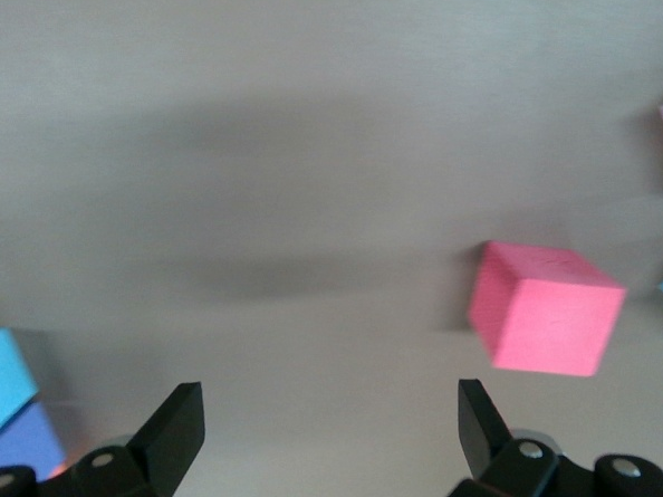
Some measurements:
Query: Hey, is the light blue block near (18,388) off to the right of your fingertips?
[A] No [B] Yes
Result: [A]
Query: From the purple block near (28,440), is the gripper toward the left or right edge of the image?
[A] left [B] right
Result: [B]
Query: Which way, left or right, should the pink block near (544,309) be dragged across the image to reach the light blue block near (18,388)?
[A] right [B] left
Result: [B]
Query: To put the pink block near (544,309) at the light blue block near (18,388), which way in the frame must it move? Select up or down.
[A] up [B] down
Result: [B]
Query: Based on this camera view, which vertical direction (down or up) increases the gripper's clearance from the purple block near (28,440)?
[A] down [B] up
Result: [B]
